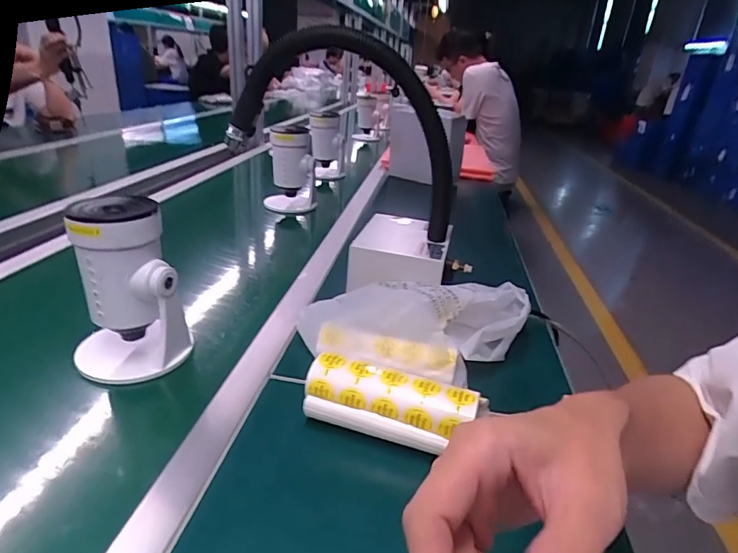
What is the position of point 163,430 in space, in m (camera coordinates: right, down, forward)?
(-0.244, 0.183, 0.556)

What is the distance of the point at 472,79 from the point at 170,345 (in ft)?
4.56

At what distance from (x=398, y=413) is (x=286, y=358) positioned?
0.562ft

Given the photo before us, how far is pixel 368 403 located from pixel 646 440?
0.23 meters

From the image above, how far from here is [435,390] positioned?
44.3 centimetres

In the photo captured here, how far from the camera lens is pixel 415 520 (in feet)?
0.57

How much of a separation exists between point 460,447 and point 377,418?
0.26 meters

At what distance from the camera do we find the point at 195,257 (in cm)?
150.8

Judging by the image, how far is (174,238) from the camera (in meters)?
1.43

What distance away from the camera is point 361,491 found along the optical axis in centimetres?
43.5

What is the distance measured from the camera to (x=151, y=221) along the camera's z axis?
463 millimetres

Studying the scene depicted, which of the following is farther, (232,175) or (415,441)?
(232,175)

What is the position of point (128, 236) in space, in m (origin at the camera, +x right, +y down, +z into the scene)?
(-0.232, -0.038, 0.453)

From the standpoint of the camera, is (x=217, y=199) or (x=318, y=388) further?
(x=217, y=199)

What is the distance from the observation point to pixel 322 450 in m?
0.45

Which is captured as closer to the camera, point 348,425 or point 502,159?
point 348,425

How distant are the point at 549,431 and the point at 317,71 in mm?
2795

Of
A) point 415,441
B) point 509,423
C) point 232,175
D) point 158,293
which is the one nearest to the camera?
point 509,423

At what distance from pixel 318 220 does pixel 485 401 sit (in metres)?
0.91

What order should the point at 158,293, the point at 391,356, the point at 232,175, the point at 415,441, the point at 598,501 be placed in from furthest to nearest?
the point at 232,175 → the point at 391,356 → the point at 158,293 → the point at 415,441 → the point at 598,501

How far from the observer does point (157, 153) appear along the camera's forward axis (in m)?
1.55

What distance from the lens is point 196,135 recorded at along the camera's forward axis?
1.56m

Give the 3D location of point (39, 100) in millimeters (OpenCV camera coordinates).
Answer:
(-988, -526, 1407)
